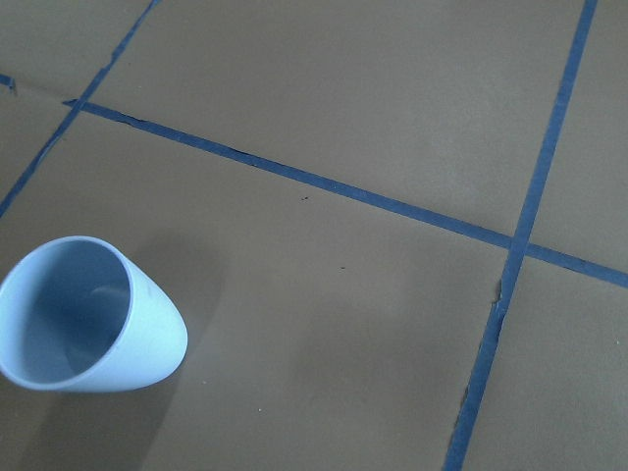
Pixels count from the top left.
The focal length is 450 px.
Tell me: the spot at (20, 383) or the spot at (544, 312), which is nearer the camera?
spot at (20, 383)
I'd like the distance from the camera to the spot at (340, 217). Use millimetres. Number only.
343
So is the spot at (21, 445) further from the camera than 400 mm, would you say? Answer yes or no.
no
